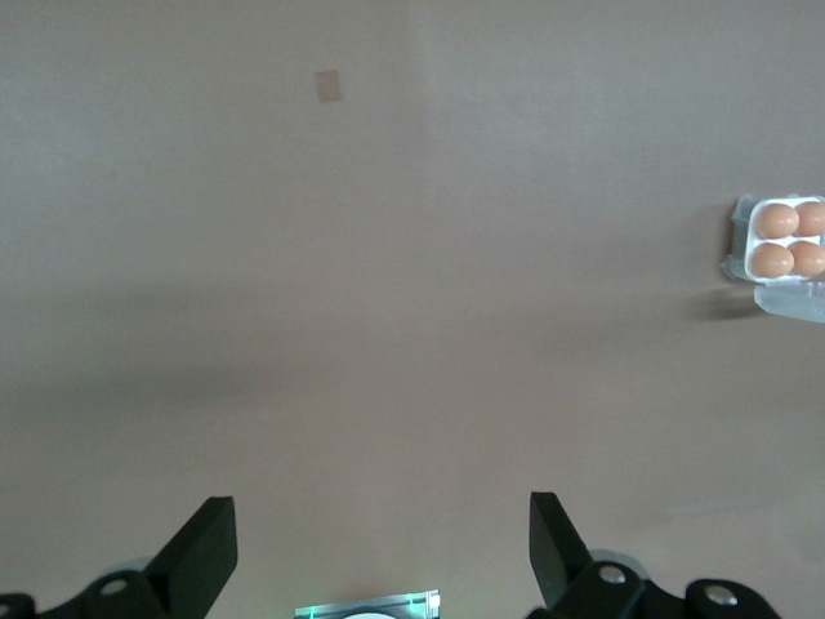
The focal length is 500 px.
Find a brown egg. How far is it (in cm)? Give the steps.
Location: (771, 261)
Opposite edges: (772, 244), (772, 277)
Size in the image = 277 - 244 = 33 px
Real size ≈ 3.9 cm
Depth = focal length · real size / size in the image = 500 · 3.9 / 33 = 59.1 cm
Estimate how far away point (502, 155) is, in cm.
55.0
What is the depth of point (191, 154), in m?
0.508
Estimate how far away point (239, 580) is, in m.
0.631
